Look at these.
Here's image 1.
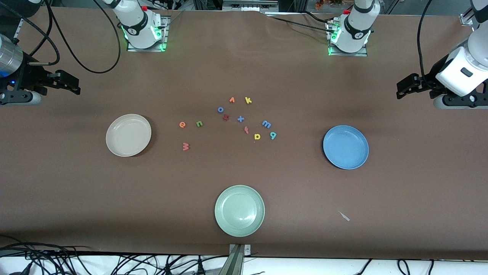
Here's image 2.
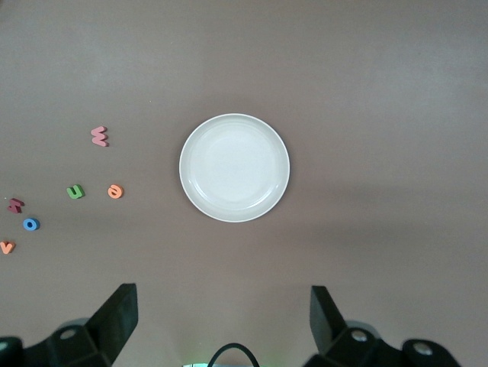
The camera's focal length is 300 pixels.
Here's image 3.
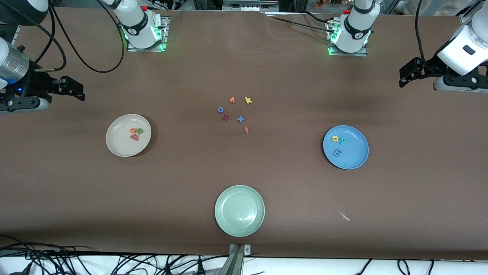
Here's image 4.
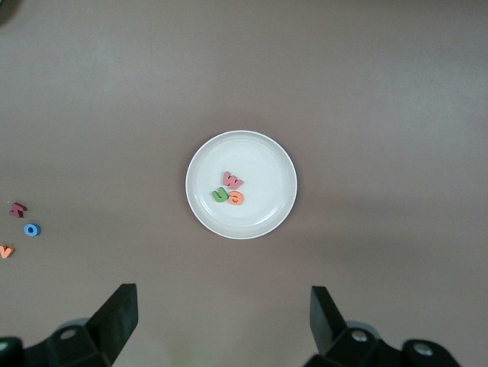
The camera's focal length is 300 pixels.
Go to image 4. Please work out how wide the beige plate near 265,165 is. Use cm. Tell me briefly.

Approximately 19.9 cm.

